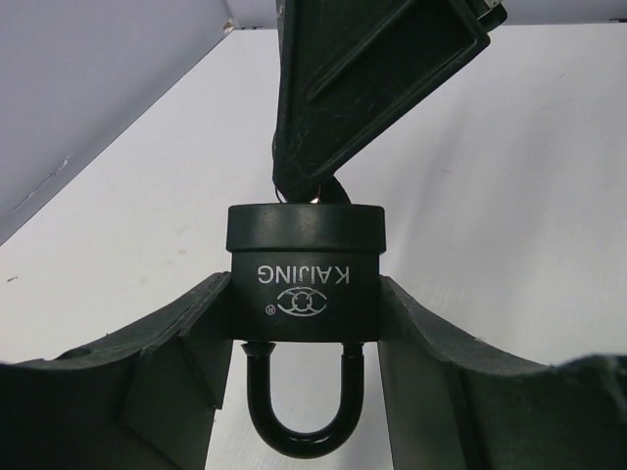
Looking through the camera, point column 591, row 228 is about 30.8 cm away.
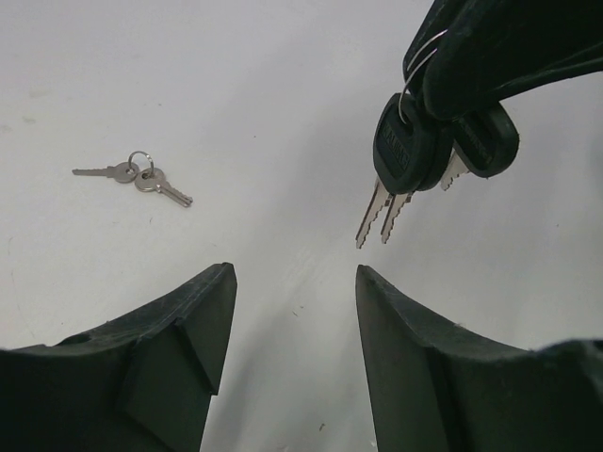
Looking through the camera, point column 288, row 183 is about 27.9 cm away.
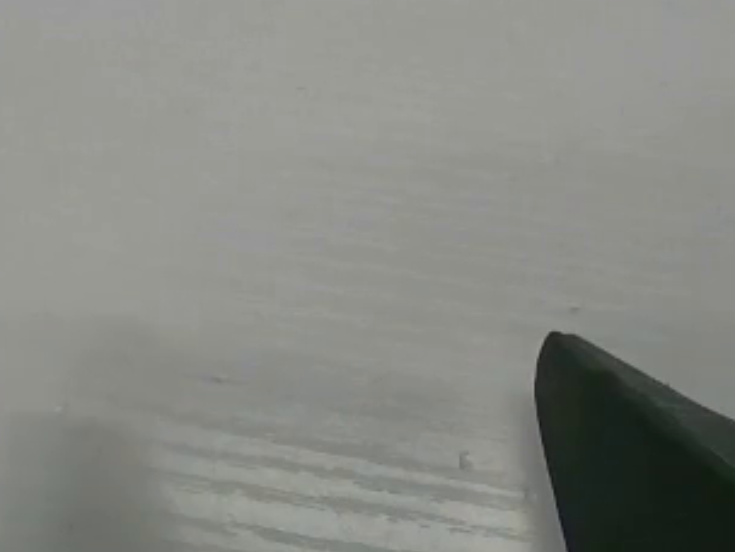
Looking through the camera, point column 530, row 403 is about 17.7 cm away.
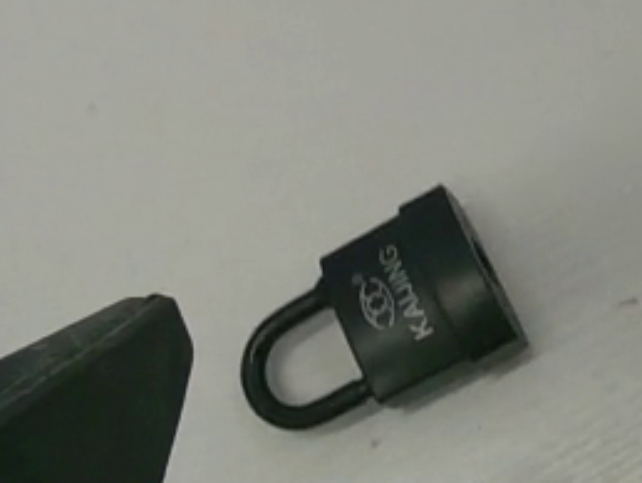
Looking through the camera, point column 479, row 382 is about 30.4 cm away.
